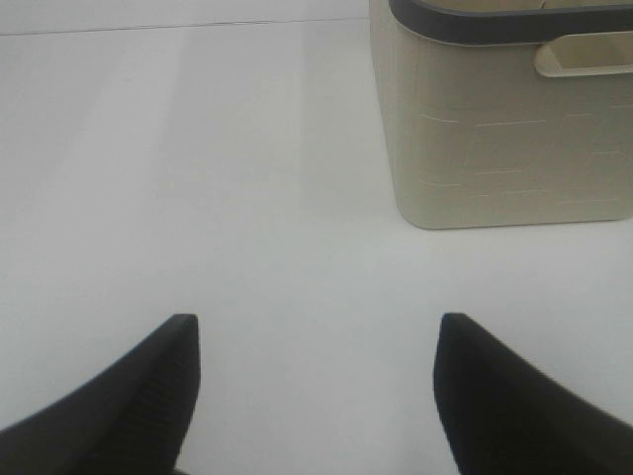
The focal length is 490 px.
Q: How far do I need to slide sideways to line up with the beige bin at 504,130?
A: My estimate is 13.8 centimeters to the right.
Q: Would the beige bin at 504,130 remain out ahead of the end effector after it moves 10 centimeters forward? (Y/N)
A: Y
